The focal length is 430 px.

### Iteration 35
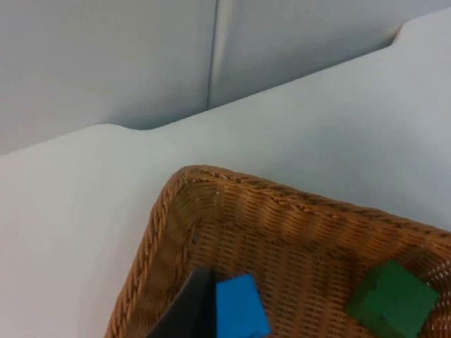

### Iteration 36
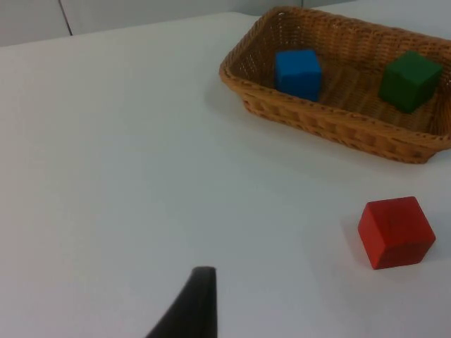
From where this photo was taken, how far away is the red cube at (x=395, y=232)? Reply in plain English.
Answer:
The red cube at (x=395, y=232) has a depth from the camera of 0.400 metres.
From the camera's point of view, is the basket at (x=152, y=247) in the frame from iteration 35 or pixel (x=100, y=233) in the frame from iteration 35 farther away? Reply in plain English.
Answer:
Comparing pixel (x=100, y=233) in the frame from iteration 35 with the basket at (x=152, y=247) in the frame from iteration 35, the object at greater depth is pixel (x=100, y=233) in the frame from iteration 35.
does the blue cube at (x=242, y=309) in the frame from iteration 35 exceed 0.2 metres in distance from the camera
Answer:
yes
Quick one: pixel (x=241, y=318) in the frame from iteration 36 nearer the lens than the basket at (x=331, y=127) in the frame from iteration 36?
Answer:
yes
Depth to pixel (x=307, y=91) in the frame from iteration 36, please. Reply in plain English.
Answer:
Pixel (x=307, y=91) in the frame from iteration 36 has a depth from the camera of 0.553 metres.
